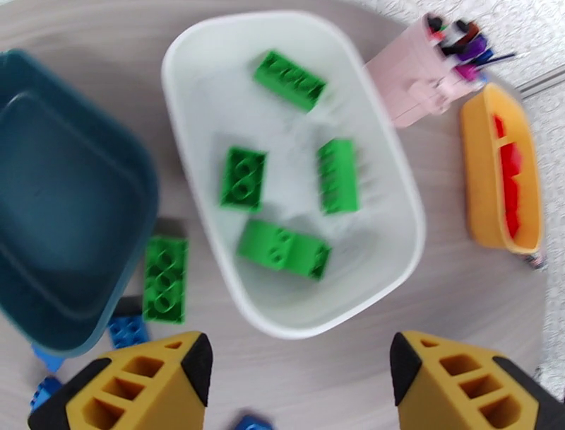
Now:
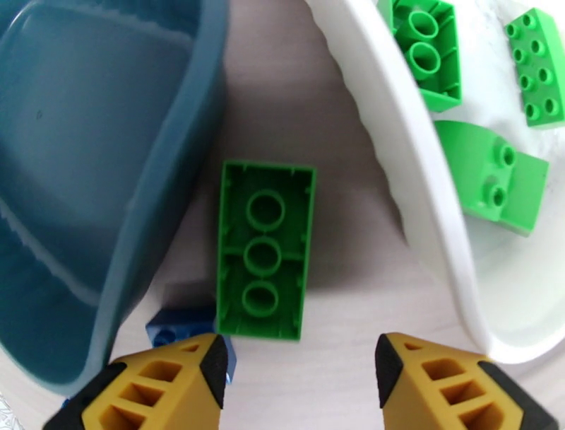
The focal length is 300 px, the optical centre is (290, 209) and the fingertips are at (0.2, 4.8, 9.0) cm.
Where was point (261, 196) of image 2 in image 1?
[161, 256]
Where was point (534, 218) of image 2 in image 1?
[311, 269]
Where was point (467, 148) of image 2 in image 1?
[261, 234]
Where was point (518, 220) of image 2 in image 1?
[296, 269]
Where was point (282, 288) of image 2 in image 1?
[173, 298]
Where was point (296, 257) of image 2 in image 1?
[179, 282]
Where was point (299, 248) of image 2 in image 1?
[180, 278]
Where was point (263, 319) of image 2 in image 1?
[164, 313]
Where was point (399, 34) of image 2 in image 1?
[232, 174]
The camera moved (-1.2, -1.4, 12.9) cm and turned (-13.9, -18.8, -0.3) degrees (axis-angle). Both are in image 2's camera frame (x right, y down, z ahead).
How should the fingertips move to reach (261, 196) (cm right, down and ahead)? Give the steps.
Match in image 1: (161, 256)
Lens distortion: too large to triangulate
Estimated depth ≈ 9.7 cm
Right of the camera = (x - centre x) * depth / focal length = (261 - 290) * 9.7 / 300 = -0.9 cm
Down from the camera = (y - centre y) * depth / focal length = (196 - 209) * 9.7 / 300 = -0.4 cm
From the fingertips = (right, down, depth) - fingertips = (-0.9, -0.4, 9.7) - (0.2, 4.8, 9.0) = (-1.1, -5.2, 0.7) cm
Between the fingers? no
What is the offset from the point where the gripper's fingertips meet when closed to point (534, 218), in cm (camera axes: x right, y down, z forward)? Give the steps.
Match in image 1: (311, 269)
Lens distortion: too large to triangulate
Estimated depth ≈ 9.0 cm
Right of the camera ≈ 10.2 cm
Down from the camera ≈ 0.4 cm
From the fingertips = (right, down, depth) - fingertips = (10.2, 0.4, 9.0) - (0.2, 4.8, 9.0) = (10.0, -4.4, 0.0) cm
Between the fingers? no
